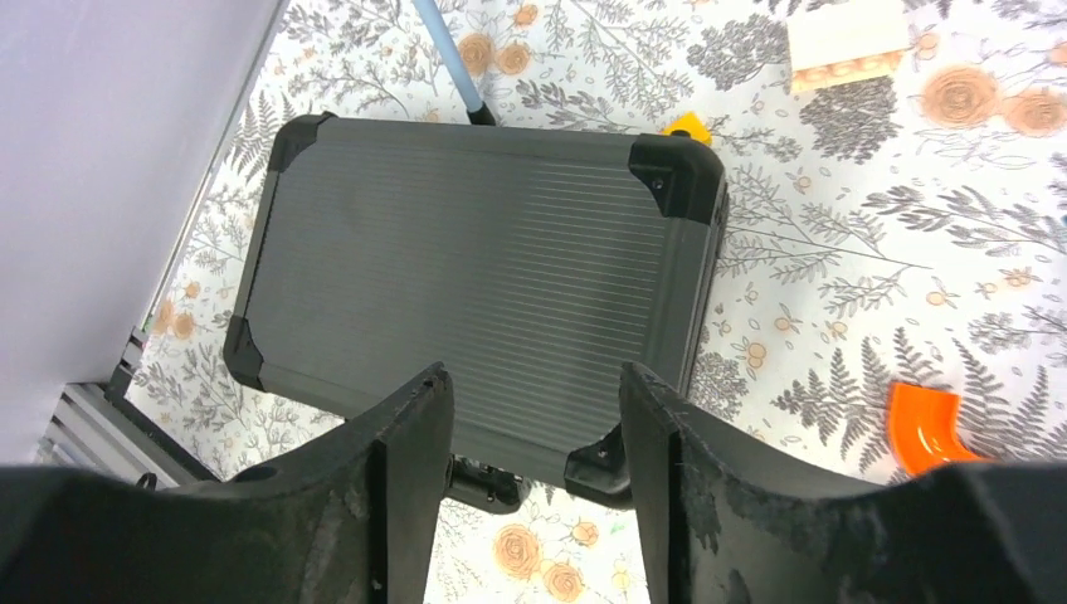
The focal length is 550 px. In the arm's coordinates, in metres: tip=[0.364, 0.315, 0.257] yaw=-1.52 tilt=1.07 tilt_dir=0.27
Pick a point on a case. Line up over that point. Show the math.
Case: pixel (495, 251)
Spot straight below the gripper: (671, 383)
Gap right in the image ≈ -0.087 m
Gap up in the image ≈ 0.080 m
Image right, in the arm's axes = (cos(yaw), sin(yaw)) = (cos(-1.52), sin(-1.52)) = (0.051, -0.999)
Image up, in the arm's axes = (-sin(yaw), cos(yaw)) = (0.999, 0.051)
Move = gap right · image right + gap up · image up = -0.087 · (0.051, -0.999) + 0.080 · (0.999, 0.051) = (0.075, 0.091) m
New position = tip + move = (0.364, 0.315) + (0.075, 0.091) = (0.439, 0.406) m
Distance to move = √(0.075² + 0.091²) = 0.118 m
Lined up to begin with (within 0.02 m)? 0.118 ≥ 0.02, so no
